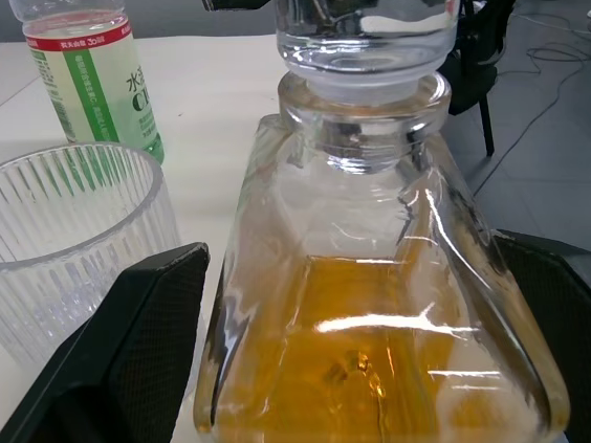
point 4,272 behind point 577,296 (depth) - 4.2 centimetres.
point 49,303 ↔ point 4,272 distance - 1.4 centimetres.
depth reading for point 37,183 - 15.6 centimetres.
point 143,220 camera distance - 12.1 centimetres.
